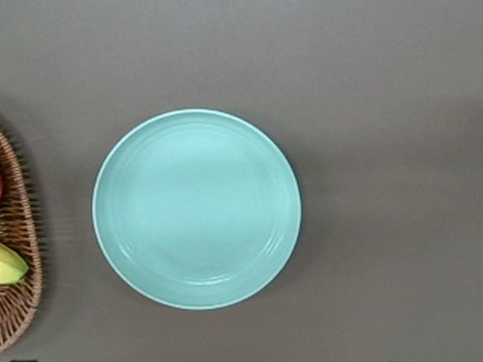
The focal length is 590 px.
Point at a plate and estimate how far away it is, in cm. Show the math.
Pixel: (197, 208)
Edge pixels: (93, 209), (302, 209)
Span in pixels = 302 - 93 = 209 px
Physical span ≈ 19.8 cm
Depth = focal length * physical span / span in pixels = 590 * 19.8 / 209 = 55.9 cm
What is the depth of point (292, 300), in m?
0.603
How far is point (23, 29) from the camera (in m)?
0.547
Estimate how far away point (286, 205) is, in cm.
56.6
